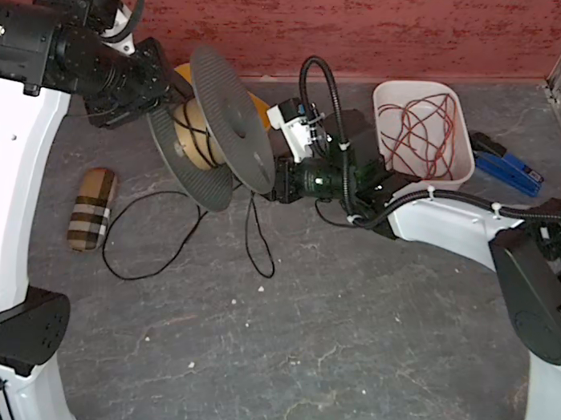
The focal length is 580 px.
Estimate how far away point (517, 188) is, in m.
1.065
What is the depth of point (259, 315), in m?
0.915
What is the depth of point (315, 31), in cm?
116.4
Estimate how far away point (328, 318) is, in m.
0.915
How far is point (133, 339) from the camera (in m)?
0.891
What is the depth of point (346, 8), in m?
1.124
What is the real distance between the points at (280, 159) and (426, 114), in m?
0.473
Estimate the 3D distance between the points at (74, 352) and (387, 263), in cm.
51.7
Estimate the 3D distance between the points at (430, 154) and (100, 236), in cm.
62.4
